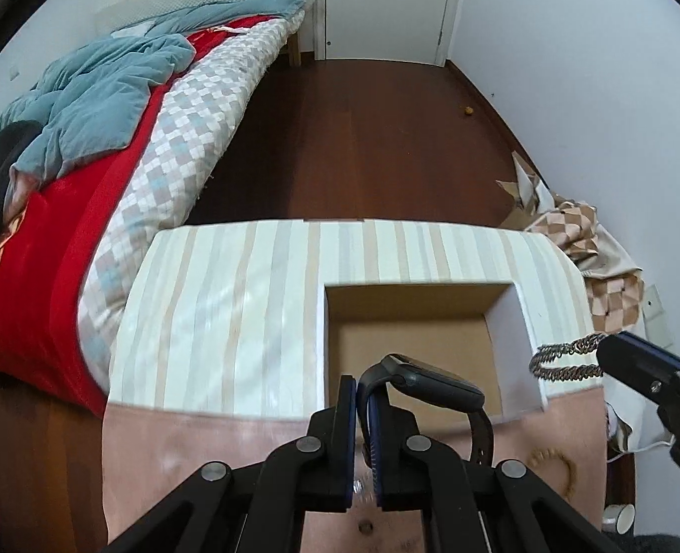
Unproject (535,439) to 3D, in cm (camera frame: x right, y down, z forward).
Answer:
(19.8, 16.2, 23.0)

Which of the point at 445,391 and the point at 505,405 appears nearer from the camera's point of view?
the point at 445,391

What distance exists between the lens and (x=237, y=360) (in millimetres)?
280

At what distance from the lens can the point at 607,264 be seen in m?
0.565

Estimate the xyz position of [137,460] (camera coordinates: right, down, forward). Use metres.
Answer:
(-0.213, 0.180, 0.219)

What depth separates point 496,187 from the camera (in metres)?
1.078

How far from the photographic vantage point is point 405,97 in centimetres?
145.0

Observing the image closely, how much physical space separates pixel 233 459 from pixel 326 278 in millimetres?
207

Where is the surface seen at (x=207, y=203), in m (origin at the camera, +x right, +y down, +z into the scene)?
(-0.477, -0.268, 1.008)

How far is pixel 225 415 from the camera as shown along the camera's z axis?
25.2 centimetres

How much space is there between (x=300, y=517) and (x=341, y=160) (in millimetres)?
1179

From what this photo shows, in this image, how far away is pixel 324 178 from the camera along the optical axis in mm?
1064

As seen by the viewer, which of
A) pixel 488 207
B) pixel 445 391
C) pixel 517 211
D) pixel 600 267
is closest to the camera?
pixel 445 391

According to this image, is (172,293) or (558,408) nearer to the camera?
(558,408)

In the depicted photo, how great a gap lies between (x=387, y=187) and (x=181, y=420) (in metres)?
0.972

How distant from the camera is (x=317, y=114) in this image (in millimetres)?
1325

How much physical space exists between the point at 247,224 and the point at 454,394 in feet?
1.087

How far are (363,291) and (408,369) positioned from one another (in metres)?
0.160

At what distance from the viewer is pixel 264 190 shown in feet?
3.391

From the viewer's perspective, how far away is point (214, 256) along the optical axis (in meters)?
0.345

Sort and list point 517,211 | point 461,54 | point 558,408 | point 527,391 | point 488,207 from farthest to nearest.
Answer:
point 461,54
point 488,207
point 517,211
point 558,408
point 527,391

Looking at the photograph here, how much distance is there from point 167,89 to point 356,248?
63.3 centimetres

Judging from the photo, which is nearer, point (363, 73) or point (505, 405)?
point (505, 405)
